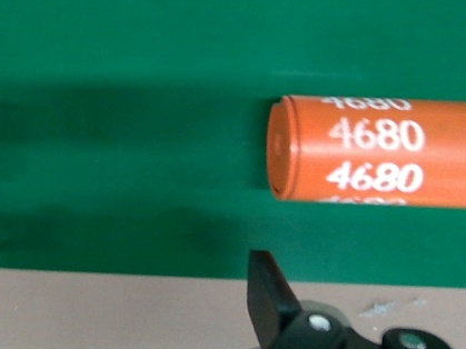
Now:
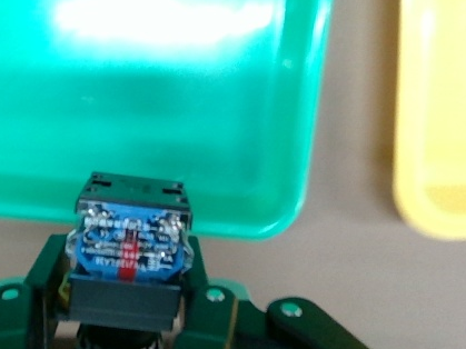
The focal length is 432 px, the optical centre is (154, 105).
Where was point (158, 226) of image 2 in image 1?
moved
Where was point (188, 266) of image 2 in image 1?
on the gripper
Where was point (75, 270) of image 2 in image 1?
moved
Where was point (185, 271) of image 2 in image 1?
on the gripper
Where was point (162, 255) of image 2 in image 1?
moved
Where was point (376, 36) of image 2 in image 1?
out of view
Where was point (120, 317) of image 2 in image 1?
moved
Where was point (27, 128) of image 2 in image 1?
out of view
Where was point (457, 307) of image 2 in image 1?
out of view
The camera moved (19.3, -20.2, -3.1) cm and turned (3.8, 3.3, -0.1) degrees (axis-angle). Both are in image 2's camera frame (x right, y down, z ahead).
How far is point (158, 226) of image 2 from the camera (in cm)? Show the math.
Same point in image 1: it moved, so can't triangulate
Depth ≈ 12.8 cm
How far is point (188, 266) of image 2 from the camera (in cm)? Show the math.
Same point in image 1: it moves with the camera, so can't triangulate
Depth ≈ 13.1 cm
